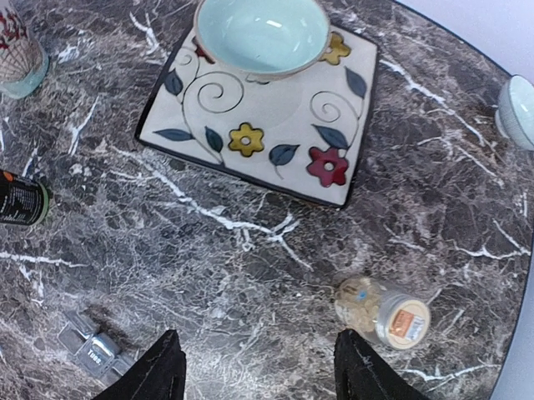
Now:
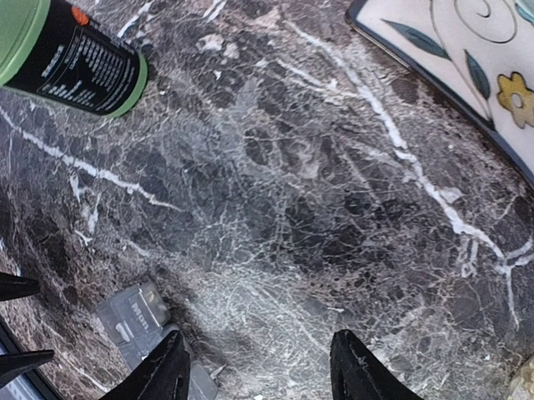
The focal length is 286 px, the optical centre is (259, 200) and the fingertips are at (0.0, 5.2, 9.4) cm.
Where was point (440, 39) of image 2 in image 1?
[189, 127]
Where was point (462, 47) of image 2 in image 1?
[203, 126]
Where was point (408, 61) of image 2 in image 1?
[167, 151]
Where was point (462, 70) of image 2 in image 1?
[202, 141]
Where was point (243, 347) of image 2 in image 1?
[143, 332]
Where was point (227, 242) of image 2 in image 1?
[113, 274]
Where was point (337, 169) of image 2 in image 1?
[152, 219]
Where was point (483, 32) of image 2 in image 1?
[217, 108]
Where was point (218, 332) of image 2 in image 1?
[126, 328]
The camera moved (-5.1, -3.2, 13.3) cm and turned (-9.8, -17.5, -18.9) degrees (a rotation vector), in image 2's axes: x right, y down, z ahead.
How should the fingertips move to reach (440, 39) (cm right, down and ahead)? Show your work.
In image 1: (189, 127)
Lens distortion: too large to triangulate
Estimated depth ≈ 11.2 cm
Right of the camera ≈ 9.5 cm
Down from the camera ≈ -8.4 cm
From the fingertips = (right, down, depth) - fingertips = (9.5, -8.4, 11.2) - (0.0, 5.2, 9.4) = (9.5, -13.6, 1.8) cm
Between the fingers? no
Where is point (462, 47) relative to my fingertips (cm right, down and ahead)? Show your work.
In image 1: (203, 126)
Lens distortion: too large to triangulate
Estimated depth ≈ 11.0 cm
Right of the camera ≈ 10.8 cm
Down from the camera ≈ -8.1 cm
From the fingertips = (right, down, depth) - fingertips = (10.8, -8.1, 11.0) - (0.0, 5.2, 9.4) = (10.8, -13.3, 1.6) cm
Between the fingers? no
